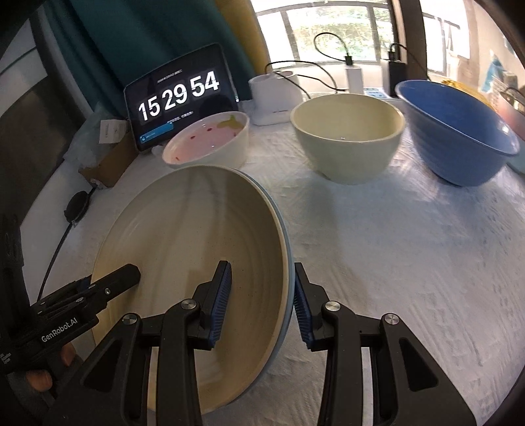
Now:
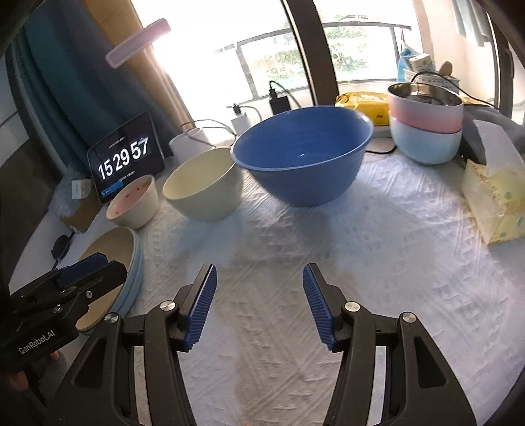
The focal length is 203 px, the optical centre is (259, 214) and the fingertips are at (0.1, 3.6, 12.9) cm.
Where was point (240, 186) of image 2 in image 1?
[396, 147]
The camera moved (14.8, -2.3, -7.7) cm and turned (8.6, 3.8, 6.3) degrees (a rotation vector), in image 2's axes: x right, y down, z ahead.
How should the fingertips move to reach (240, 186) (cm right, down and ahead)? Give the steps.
Same point in image 1: (396, 147)
Lens distortion: too large to triangulate
Estimated depth ≈ 26.3 cm
Right of the camera = (x - centre x) × depth / focal length = (240 - 259) × 26.3 / 203 = -2.5 cm
Down from the camera = (y - centre y) × depth / focal length = (186 - 214) × 26.3 / 203 = -3.6 cm
From the fingertips = (right, down, depth) - fingertips = (-2.5, -3.6, 26.3) - (0.1, 3.6, 12.9) = (-2.6, -7.2, 13.4) cm
Between the fingers? no
